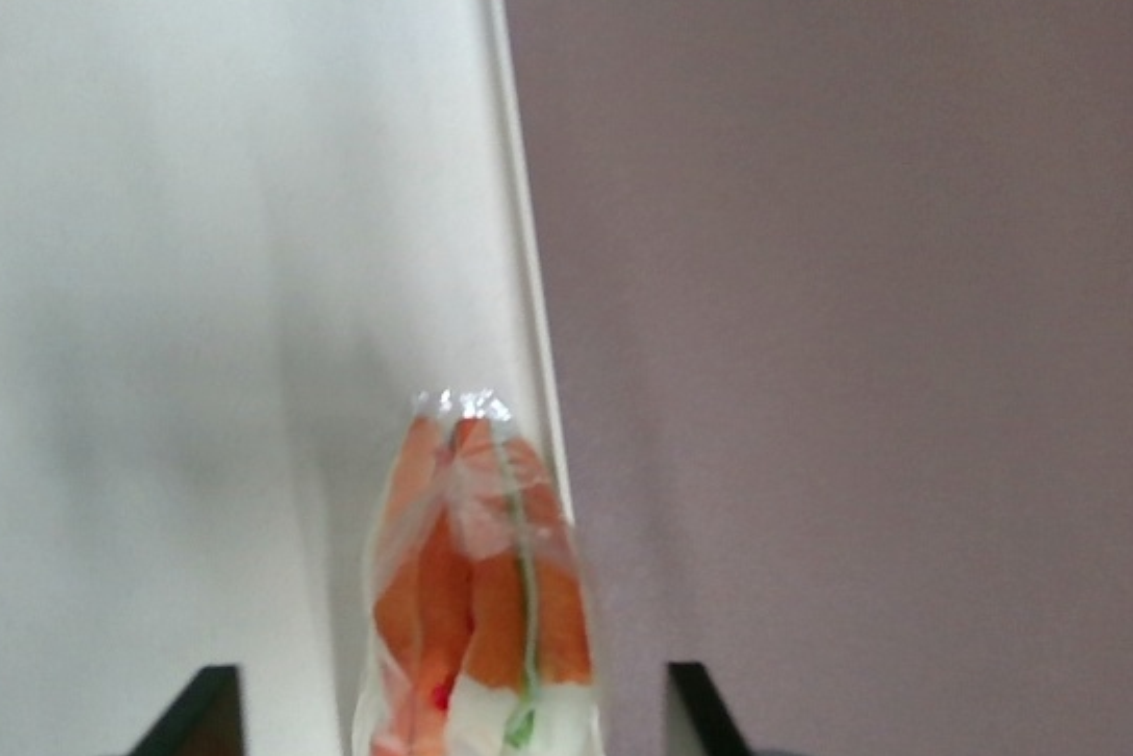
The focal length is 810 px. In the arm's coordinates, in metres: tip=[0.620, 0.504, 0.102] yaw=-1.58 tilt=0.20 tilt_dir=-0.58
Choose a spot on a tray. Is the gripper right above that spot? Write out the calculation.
Tray: at (180, 171)
Spot straight below the gripper: (458, 661)
Gap right in the picture: about -0.083 m
Gap up in the picture: about 0.133 m
Picture right, in the arm's axes = (cos(yaw), sin(yaw)) = (cos(-1.58), sin(-1.58)) = (-0.009, -1.000)
Picture up, in the arm's axes = (-sin(yaw), cos(yaw)) = (1.000, -0.009)
Move = gap right * picture right + gap up * picture up = -0.083 * (-0.009, -1.000) + 0.133 * (1.000, -0.009) = (0.134, 0.082) m
New position = tip + move = (0.620, 0.504) + (0.134, 0.082) = (0.754, 0.586) m
Length of the move = sqrt(0.134^2 + 0.082^2) = 0.157 m
Lined up (within 0.02 m)? 0.157 >= 0.02, so no
